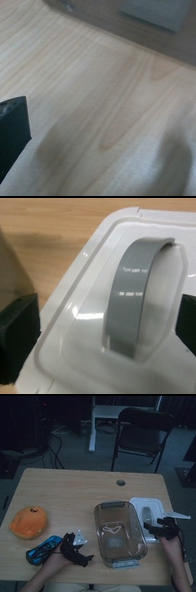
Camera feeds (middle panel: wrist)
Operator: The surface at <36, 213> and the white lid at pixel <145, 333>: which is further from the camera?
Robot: surface at <36, 213>
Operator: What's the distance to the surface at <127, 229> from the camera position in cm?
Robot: 22.5
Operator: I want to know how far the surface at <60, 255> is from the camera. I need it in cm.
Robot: 22.2
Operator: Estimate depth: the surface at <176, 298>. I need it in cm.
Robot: 15.9
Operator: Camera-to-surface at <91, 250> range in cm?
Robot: 21.5
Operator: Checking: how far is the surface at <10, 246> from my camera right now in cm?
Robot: 25.5
